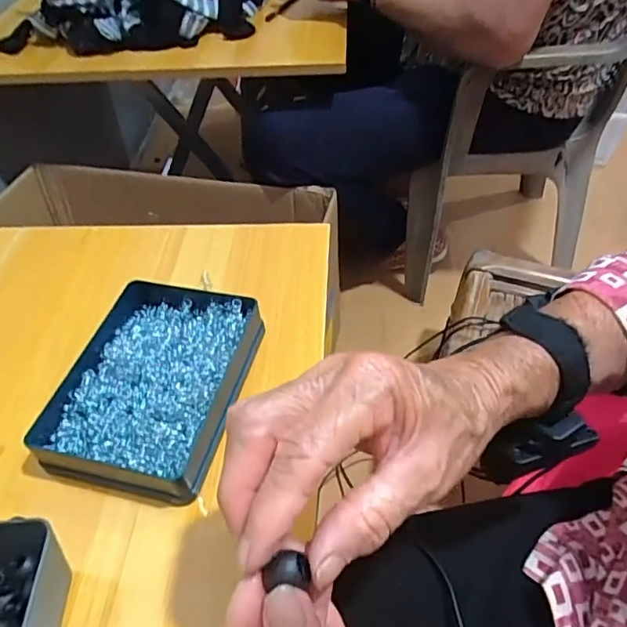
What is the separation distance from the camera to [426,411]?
217 millimetres

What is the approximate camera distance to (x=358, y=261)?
41.76 inches

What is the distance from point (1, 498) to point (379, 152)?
0.739m

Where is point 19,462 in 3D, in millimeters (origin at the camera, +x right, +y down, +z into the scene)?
(-193, 97, 349)

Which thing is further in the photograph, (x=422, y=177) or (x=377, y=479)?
(x=422, y=177)

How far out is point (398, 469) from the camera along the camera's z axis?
0.697 feet

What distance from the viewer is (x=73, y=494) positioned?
32.9 cm

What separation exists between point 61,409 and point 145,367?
0.059 meters

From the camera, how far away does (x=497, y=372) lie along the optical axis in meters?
0.266

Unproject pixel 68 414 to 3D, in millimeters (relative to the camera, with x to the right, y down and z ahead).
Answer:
(-161, 66, 350)

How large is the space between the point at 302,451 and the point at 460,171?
31.52 inches

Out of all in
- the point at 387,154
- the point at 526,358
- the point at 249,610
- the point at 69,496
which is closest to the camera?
the point at 249,610

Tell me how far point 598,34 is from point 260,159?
0.507 m

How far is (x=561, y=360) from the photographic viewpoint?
0.285 m

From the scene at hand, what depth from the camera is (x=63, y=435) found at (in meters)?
0.341

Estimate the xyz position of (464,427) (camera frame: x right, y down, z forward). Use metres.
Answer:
(0.064, 0.049, 0.227)

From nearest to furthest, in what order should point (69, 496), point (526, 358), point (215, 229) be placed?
point (526, 358) < point (69, 496) < point (215, 229)

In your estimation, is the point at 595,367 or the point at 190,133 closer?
the point at 595,367

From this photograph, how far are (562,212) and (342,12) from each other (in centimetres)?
51.5

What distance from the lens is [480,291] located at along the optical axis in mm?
800

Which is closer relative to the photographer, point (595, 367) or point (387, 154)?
point (595, 367)

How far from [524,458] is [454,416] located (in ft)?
0.357

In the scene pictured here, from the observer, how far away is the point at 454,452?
222 millimetres
